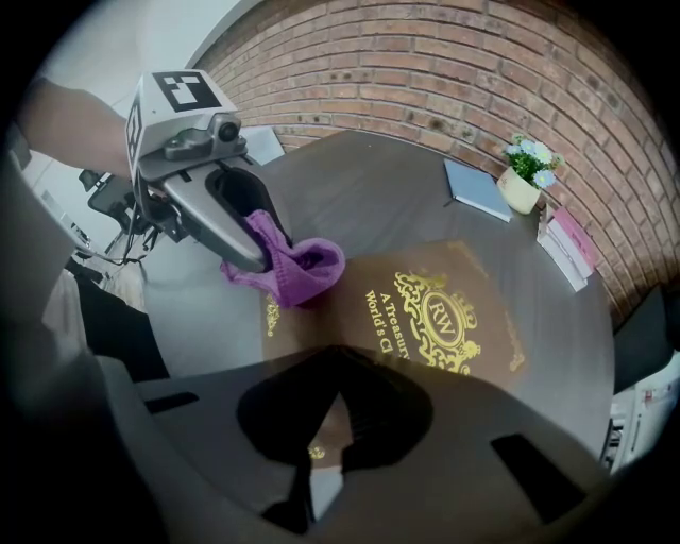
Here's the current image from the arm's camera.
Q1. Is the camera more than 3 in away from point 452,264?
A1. yes

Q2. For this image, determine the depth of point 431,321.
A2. roughly 4.5 in

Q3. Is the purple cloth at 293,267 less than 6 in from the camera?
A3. yes

